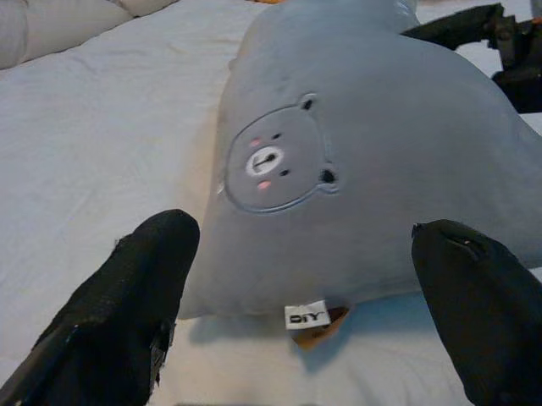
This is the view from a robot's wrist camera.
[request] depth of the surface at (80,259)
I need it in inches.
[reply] 13.1
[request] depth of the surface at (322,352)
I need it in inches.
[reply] 9.4
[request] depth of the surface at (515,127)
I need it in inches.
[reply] 7.5
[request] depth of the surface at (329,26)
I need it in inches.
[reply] 10.8
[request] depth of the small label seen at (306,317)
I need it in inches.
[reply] 7.8
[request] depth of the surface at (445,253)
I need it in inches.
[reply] 3.3
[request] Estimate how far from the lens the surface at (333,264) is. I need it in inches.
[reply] 7.3
